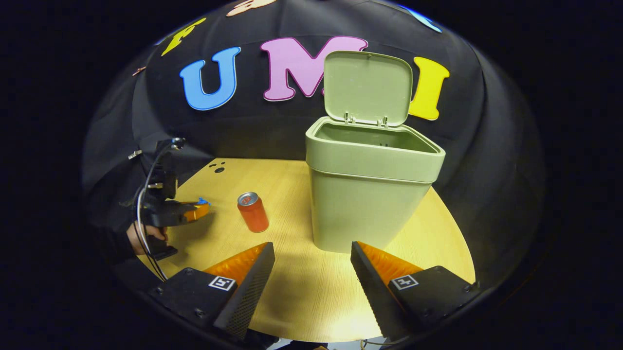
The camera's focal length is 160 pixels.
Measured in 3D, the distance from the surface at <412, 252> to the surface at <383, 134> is 0.333 m.
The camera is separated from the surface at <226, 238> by 0.356 m.
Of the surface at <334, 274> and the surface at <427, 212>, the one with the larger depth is the surface at <427, 212>.
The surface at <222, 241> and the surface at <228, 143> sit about 0.541 m from each other.
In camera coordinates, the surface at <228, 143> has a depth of 0.675 m.
